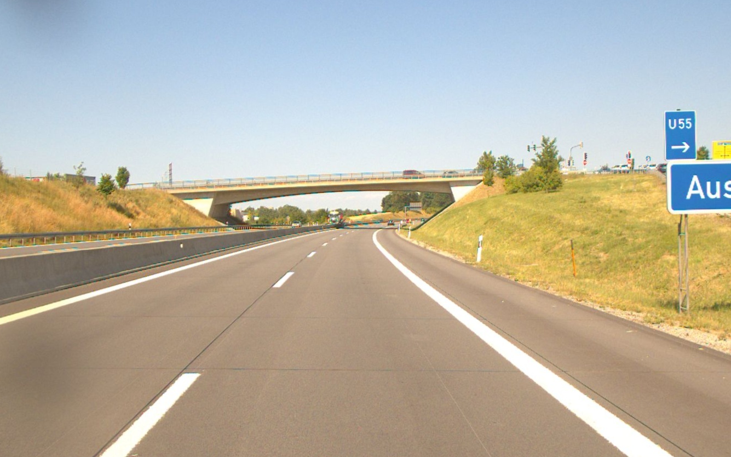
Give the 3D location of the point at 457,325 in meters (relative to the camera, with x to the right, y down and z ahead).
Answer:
(1.36, 1.36, 13.05)

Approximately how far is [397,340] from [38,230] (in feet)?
205

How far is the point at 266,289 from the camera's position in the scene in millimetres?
19734

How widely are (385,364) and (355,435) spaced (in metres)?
3.13

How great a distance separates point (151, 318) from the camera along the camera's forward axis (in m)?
13.7

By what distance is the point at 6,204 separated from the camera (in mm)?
67508

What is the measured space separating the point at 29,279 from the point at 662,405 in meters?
13.8

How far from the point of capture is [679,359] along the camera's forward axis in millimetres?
9984

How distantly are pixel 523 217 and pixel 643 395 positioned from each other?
5369 cm

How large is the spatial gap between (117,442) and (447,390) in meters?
3.15

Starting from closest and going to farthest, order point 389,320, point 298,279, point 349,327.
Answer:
point 349,327 → point 389,320 → point 298,279

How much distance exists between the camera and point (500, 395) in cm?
774

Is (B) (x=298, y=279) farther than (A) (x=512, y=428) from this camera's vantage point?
Yes

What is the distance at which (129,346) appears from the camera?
34.6ft

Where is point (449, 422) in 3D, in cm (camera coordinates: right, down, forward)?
(63, 139, 667)

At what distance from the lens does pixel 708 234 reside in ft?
102

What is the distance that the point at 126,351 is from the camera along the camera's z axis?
10293 millimetres

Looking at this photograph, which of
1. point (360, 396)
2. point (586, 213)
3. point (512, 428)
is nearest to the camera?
point (512, 428)

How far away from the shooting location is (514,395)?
7957 mm

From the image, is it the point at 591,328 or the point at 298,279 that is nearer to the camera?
the point at 591,328

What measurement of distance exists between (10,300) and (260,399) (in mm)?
10252

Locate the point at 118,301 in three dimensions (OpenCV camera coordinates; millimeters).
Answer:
(-4616, 1286, 16507)

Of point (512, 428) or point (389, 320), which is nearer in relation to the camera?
point (512, 428)
